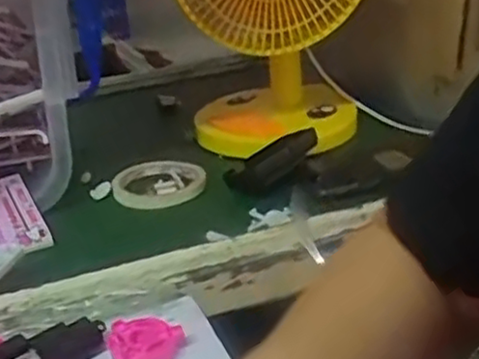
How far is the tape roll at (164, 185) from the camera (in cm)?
76.4
